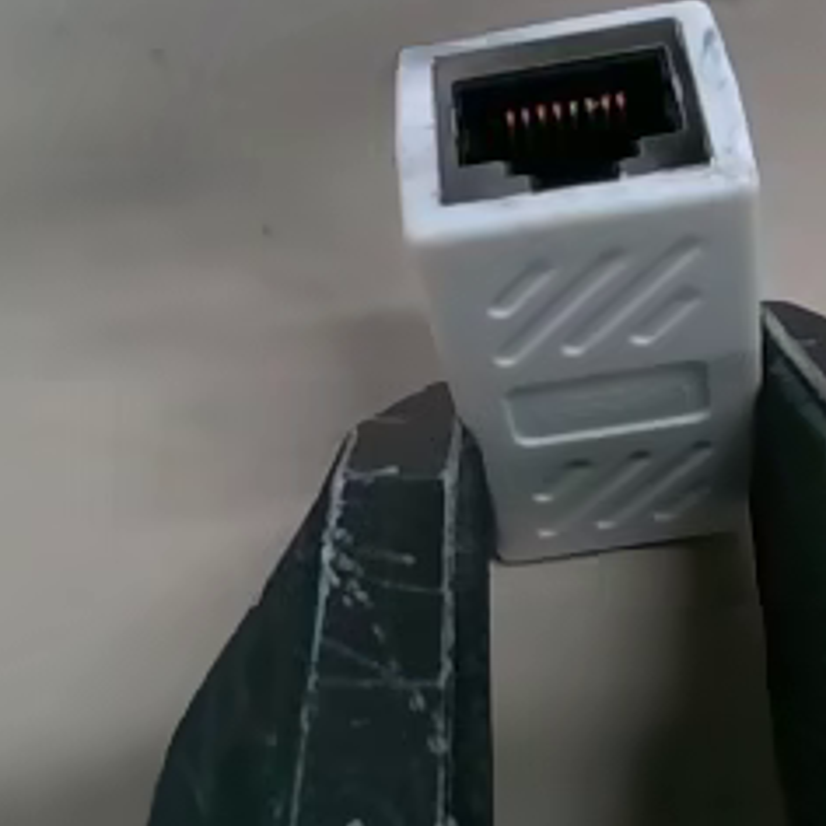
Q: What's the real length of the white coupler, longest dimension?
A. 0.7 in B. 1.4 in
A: B.
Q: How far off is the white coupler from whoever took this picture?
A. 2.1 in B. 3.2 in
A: B.
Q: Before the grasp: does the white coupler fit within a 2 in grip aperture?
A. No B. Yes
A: B.
